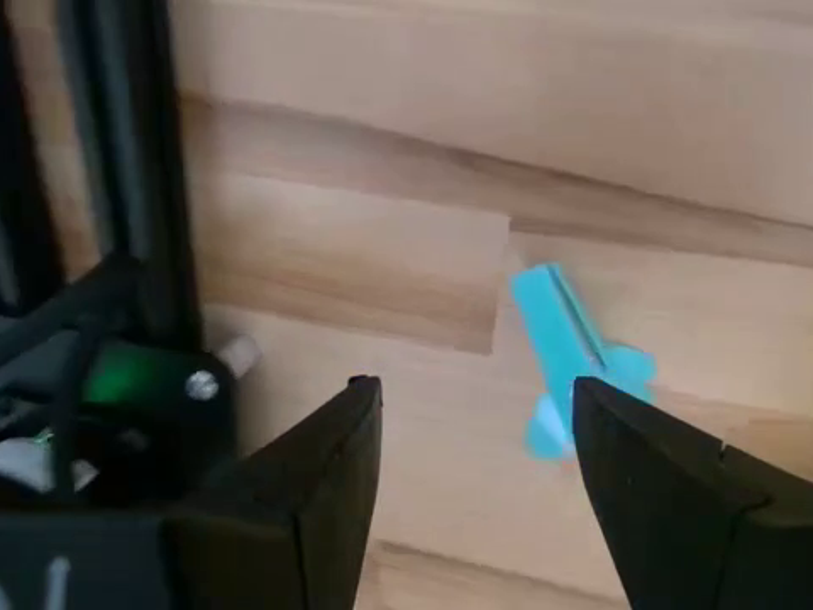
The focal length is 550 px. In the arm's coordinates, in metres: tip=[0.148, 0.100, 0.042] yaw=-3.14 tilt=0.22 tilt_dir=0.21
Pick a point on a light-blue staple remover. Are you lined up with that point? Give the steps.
Light-blue staple remover: at (575, 354)
Spot straight below the gripper: (509, 297)
Gap right in the picture ≈ 0.019 m
Gap up in the picture ≈ -0.003 m
Picture right, in the arm's axes = (cos(yaw), sin(yaw)) = (cos(-3.14), sin(-3.14)) = (-1.000, -0.002)
Picture up, in the arm's axes = (-sin(yaw), cos(yaw)) = (0.002, -1.000)
Move = gap right * picture right + gap up * picture up = 0.019 * (-1.000, -0.002) + (-0.003) * (0.002, -1.000) = (-0.019, 0.003) m
Target = tip + move = (0.148, 0.100) + (-0.019, 0.003) = (0.129, 0.103) m
Distance to move = sqrt((-0.019)^2 + 0.003^2) = 0.019 m
Lined up (within 0.02 m)? 0.019 < 0.02, so yes
